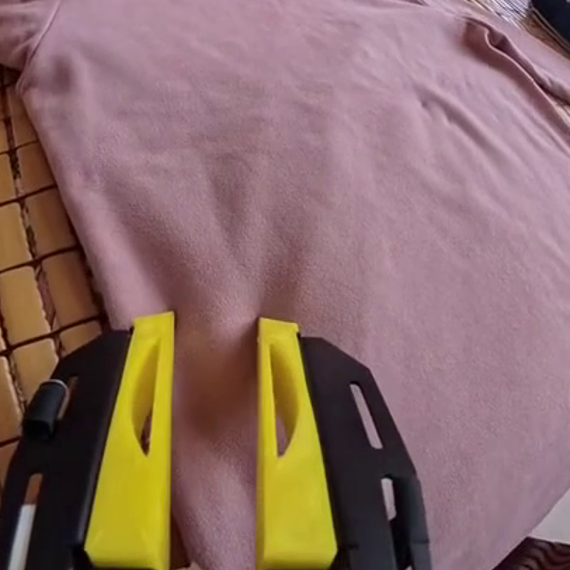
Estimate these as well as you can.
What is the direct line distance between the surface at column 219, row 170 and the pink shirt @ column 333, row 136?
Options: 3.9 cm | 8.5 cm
8.5 cm
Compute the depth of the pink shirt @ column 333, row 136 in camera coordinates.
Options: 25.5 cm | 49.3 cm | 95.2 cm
25.5 cm
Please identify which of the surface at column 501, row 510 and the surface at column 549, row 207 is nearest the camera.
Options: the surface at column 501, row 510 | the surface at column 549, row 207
the surface at column 501, row 510
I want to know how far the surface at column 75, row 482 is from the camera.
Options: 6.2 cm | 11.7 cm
6.2 cm
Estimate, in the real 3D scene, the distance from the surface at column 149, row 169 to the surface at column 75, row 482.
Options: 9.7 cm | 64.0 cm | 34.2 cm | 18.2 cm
18.2 cm
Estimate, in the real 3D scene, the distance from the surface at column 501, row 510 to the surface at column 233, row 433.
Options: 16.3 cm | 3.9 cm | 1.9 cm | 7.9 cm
16.3 cm
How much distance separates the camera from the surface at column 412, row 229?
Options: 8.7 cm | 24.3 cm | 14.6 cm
24.3 cm
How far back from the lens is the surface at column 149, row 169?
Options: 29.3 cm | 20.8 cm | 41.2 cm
20.8 cm
